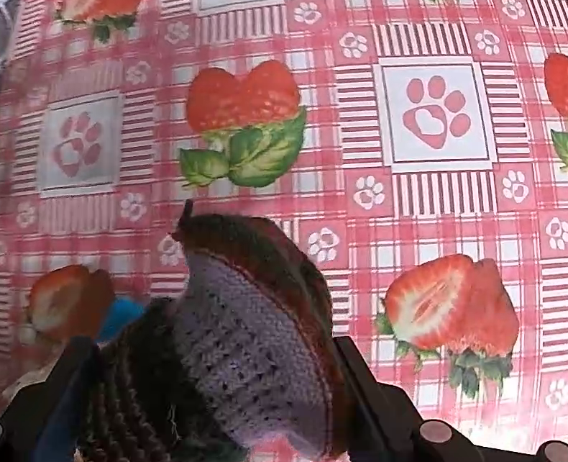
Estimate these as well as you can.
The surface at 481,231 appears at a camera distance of 9.8 in.
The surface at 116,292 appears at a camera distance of 10.8 in.
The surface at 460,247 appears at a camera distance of 9.8 in.
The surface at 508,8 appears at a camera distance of 10.2 in.
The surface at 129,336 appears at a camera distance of 4.0 in.
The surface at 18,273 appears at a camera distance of 11.3 in.
